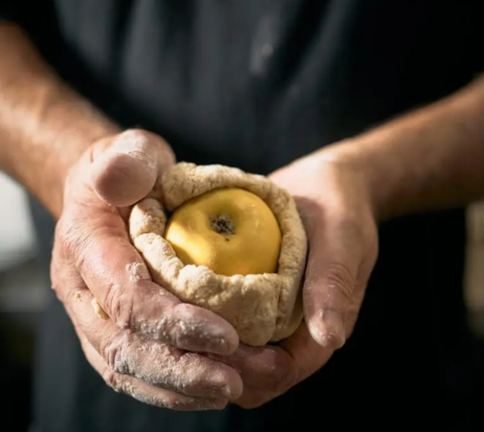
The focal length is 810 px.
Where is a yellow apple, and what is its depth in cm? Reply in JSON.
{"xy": [226, 233], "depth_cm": 49.3}
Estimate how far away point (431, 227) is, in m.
0.685
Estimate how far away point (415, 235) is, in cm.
67.8
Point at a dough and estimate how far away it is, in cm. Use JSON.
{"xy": [211, 289], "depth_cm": 46.0}
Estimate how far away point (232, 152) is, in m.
0.657
